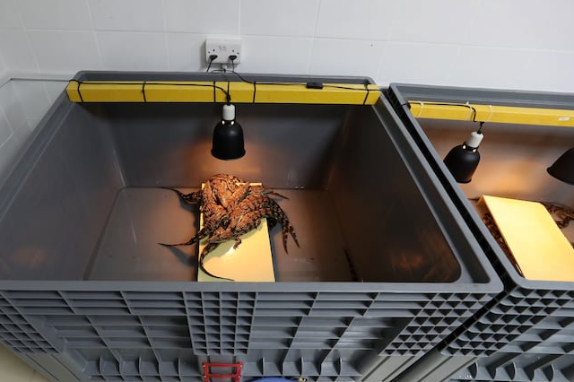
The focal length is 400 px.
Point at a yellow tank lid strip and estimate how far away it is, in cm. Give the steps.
Position in the image: (220, 91)
Opposite edges: (66, 89), (378, 94)
Apparent size = sqrt((378 - 66)^2 + (94 - 89)^2) = 312 px
Real size: about 97.6 cm
Depth = focal length * real size / apparent size = 400 * 97.6 / 312 = 125.1 cm
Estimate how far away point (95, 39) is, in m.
1.264
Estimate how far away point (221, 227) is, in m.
1.344
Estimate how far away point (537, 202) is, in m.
1.494
